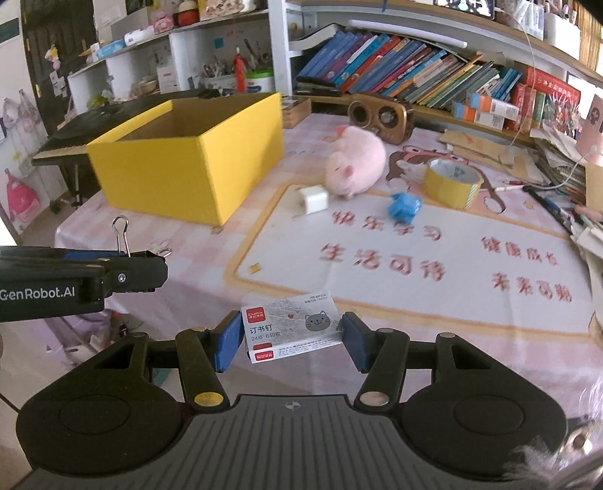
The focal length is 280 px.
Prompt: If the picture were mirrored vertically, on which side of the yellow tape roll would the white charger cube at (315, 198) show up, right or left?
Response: left

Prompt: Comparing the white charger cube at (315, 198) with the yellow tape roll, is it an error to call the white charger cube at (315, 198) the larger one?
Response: yes

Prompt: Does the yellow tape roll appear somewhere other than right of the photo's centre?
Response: no

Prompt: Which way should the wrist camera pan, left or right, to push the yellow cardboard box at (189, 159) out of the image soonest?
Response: right

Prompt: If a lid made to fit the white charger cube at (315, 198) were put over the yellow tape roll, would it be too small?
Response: yes

